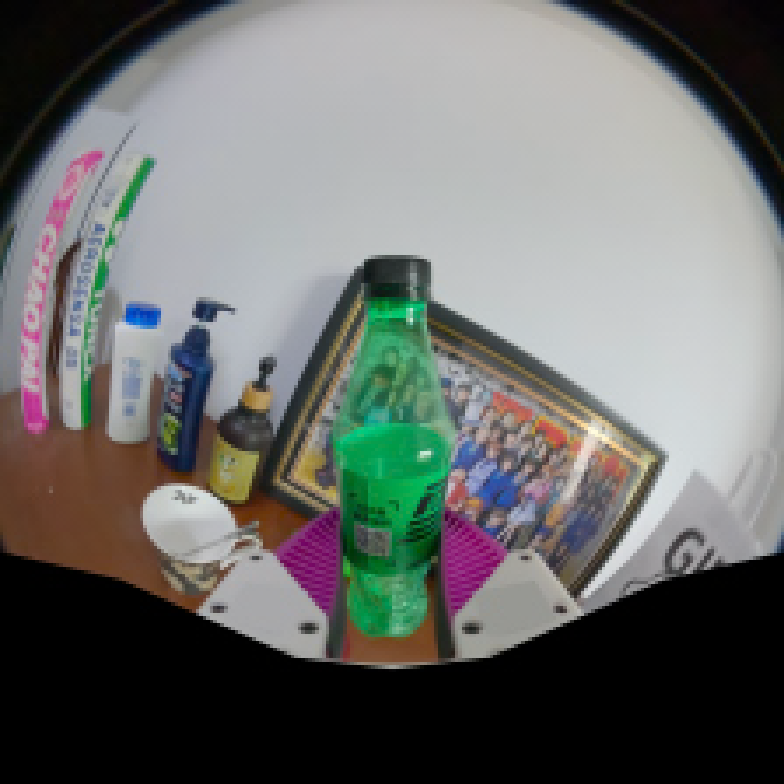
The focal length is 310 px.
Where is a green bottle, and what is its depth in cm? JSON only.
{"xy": [393, 432], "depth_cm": 9.9}
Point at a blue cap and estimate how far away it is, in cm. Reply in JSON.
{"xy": [141, 313], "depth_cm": 27.8}
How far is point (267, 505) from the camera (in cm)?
40.5
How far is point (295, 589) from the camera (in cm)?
7.8
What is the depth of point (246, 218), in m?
0.44
